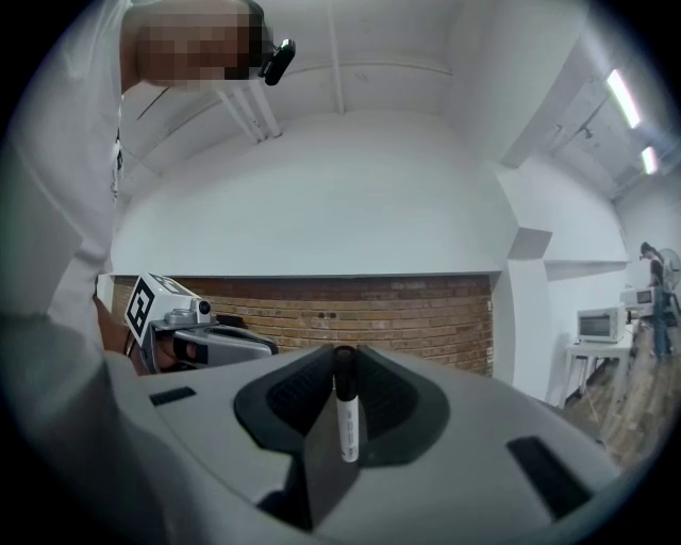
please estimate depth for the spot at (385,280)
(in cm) 95.8 cm
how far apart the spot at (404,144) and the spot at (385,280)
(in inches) 43.2 in
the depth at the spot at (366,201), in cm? 94.4 cm
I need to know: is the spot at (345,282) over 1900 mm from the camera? No
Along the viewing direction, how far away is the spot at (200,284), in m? 1.101 m
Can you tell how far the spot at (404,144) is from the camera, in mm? 1047 mm
